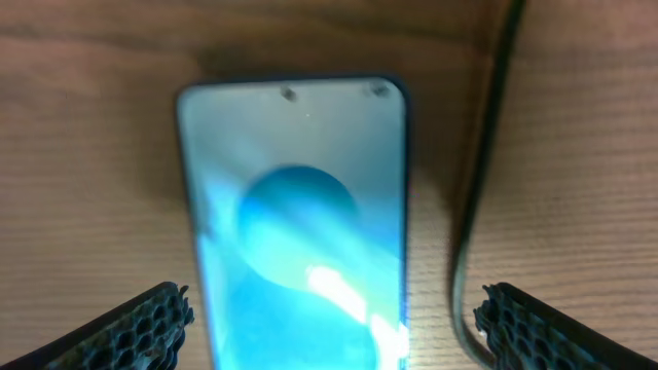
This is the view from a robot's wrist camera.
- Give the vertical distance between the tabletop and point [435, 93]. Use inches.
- 0.0 in
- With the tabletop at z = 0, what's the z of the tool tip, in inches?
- 1.2 in
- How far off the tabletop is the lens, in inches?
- 4.5 in
